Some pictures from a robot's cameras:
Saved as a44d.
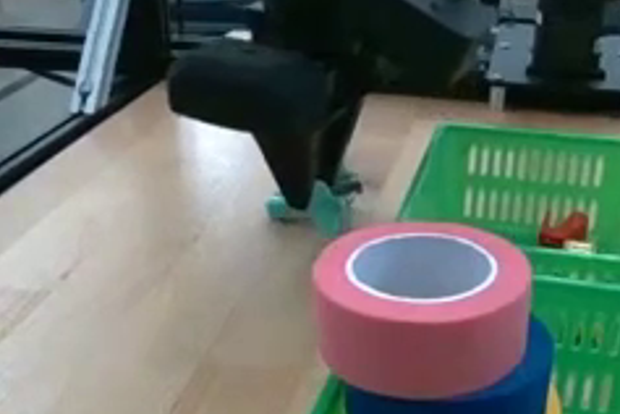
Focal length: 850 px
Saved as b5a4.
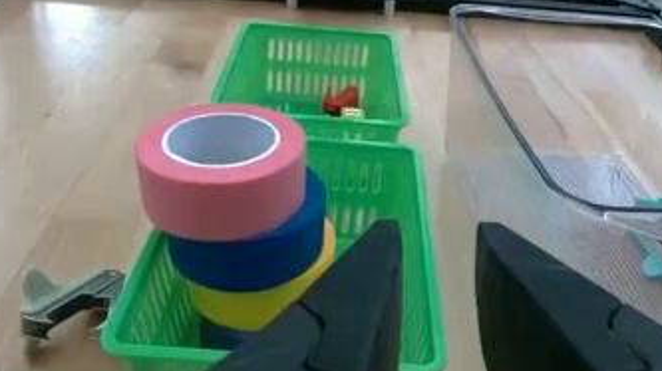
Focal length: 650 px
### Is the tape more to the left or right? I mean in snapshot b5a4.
left

